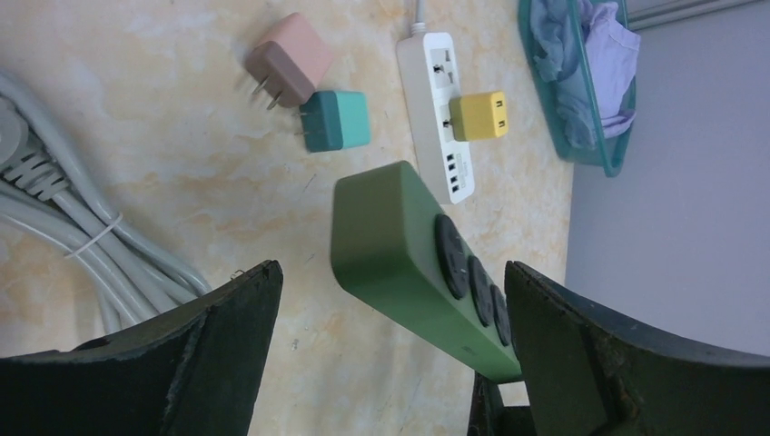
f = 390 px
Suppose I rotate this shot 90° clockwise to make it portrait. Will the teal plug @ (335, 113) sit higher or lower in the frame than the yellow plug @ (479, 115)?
Higher.
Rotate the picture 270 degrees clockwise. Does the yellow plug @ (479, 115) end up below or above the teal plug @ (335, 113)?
Above.
